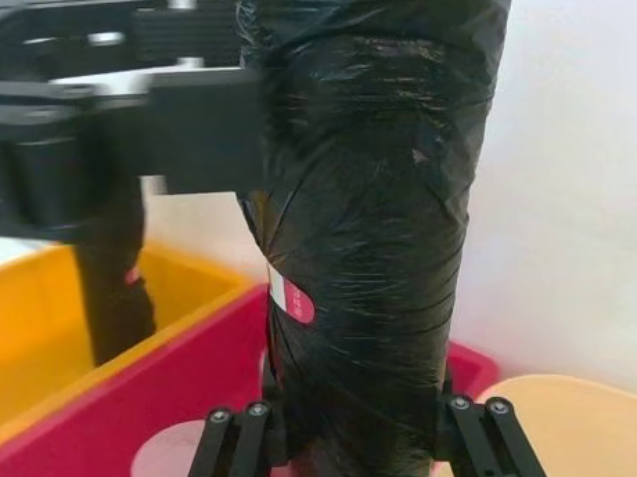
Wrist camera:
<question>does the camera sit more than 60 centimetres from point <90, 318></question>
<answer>No</answer>
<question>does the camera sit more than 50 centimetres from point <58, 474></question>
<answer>No</answer>
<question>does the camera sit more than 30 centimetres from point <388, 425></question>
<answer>No</answer>
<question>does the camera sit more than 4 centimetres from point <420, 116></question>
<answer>Yes</answer>
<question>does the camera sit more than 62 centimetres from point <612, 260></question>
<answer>No</answer>
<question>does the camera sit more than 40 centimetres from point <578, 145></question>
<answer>No</answer>
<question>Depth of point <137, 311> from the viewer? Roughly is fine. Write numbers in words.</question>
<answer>Forty centimetres</answer>
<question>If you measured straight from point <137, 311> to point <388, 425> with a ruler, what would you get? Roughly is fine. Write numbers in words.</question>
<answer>Thirty centimetres</answer>
